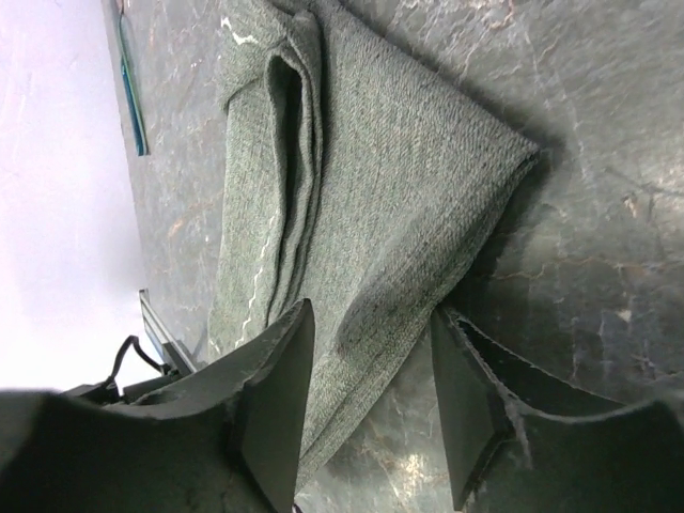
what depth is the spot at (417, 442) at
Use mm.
176 millimeters

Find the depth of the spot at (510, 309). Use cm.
12.6 centimeters

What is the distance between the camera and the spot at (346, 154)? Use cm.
17.6 centimeters

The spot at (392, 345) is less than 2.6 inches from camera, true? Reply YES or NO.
NO

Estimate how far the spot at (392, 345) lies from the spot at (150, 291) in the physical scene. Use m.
0.621 meters

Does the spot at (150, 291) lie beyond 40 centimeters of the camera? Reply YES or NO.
YES

